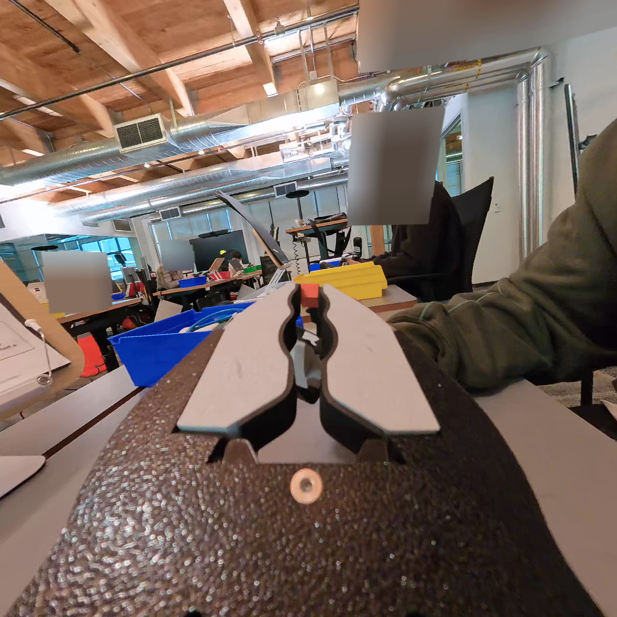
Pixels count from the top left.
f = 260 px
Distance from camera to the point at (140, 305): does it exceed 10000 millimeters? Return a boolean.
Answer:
false
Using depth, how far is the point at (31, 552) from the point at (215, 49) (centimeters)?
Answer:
347.2
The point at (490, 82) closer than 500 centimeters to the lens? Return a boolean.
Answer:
true
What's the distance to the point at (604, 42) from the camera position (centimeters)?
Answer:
224.5
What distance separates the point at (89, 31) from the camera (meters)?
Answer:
2.267
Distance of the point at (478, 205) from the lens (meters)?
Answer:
1.000
